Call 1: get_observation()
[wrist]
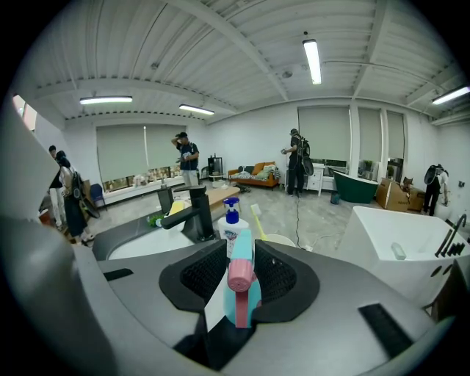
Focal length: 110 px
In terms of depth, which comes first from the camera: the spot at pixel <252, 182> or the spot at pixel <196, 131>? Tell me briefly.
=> Closer: the spot at pixel <252, 182>
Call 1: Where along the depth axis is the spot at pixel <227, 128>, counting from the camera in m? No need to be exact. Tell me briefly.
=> Estimated at 4.2 metres.
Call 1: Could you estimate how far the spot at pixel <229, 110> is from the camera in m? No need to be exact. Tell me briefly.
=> Roughly 3.4 metres from the viewpoint.
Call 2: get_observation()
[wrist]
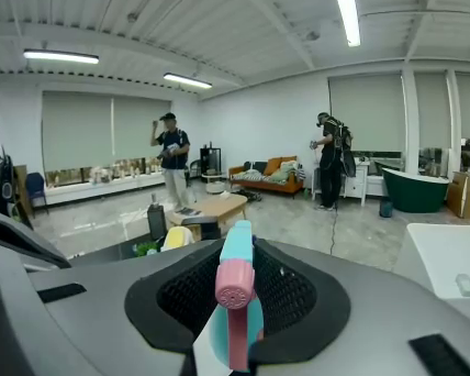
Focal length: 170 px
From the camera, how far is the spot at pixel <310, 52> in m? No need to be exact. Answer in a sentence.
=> The spot at pixel <310, 52> sits about 2.3 metres away.
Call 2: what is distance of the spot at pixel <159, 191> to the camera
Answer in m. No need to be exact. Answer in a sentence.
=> I'd estimate 4.0 metres.
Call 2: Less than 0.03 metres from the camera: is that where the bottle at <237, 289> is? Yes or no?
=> No
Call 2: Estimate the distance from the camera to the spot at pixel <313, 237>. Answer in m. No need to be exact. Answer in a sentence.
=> The camera is 1.9 metres from the spot at pixel <313, 237>.
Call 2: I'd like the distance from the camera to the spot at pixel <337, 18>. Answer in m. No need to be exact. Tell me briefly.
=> Close to 1.3 metres.
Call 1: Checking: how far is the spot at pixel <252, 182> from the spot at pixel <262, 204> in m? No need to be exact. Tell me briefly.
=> Roughly 1.3 metres.
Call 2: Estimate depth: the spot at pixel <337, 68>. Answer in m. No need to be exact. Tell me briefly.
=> 2.6 metres.
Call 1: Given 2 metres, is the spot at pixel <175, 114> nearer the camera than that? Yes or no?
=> No
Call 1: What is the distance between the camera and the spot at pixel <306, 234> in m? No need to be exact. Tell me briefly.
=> Somewhere near 1.3 metres.
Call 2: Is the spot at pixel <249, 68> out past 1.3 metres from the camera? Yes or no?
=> Yes
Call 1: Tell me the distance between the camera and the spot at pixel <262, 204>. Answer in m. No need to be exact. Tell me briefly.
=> Roughly 2.3 metres.
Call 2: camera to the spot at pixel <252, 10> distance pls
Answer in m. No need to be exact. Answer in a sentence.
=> Its depth is about 1.3 metres.
